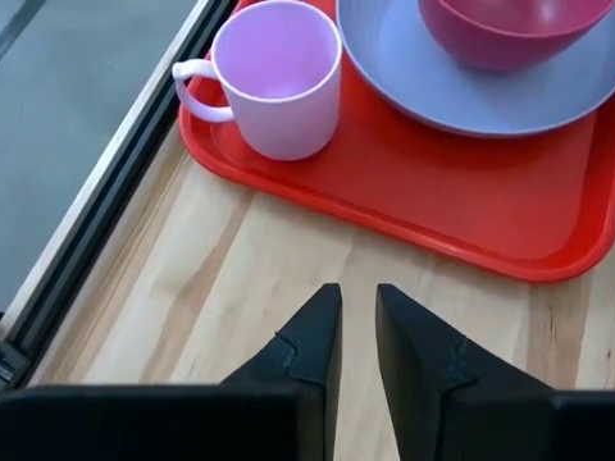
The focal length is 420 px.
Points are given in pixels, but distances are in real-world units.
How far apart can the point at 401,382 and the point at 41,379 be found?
31.2cm

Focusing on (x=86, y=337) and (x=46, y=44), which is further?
(x=46, y=44)

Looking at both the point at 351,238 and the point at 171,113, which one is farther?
the point at 171,113

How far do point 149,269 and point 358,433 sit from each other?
0.639 ft

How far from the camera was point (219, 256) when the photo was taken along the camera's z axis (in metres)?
0.325

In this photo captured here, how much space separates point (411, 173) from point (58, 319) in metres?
0.292

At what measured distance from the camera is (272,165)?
13.54 inches

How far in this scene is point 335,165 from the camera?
13.42 inches

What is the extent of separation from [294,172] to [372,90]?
106 mm

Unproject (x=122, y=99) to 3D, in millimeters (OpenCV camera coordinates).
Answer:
(-633, -450, 1448)

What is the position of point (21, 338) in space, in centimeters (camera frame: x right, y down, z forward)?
(-20.1, 7.6, 29.7)

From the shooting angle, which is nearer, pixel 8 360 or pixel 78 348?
pixel 8 360

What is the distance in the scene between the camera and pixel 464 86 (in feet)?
1.164

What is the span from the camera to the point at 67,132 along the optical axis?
142.3cm

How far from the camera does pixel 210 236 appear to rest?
1.086ft

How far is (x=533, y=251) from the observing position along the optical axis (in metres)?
0.305

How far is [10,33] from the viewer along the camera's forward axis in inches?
63.39

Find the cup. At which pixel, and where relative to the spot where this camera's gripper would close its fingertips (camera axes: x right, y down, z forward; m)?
(278, 77), offset (-0.037, -0.141, 0.221)
